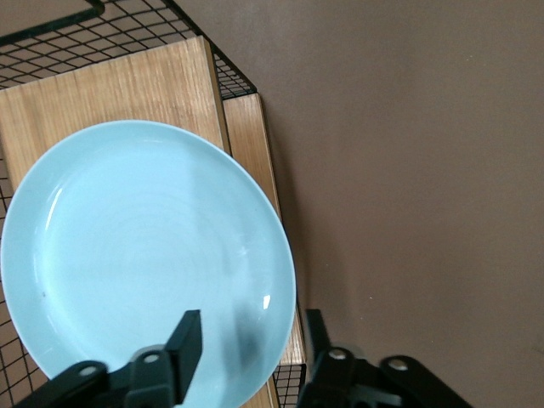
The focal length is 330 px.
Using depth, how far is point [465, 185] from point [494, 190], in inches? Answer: About 1.1 inches
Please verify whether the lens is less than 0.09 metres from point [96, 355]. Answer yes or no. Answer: No
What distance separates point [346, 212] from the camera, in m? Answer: About 0.342 metres
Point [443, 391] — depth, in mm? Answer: About 93 millimetres
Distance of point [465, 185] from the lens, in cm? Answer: About 32.1 centimetres
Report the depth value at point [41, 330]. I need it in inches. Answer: About 8.2 inches
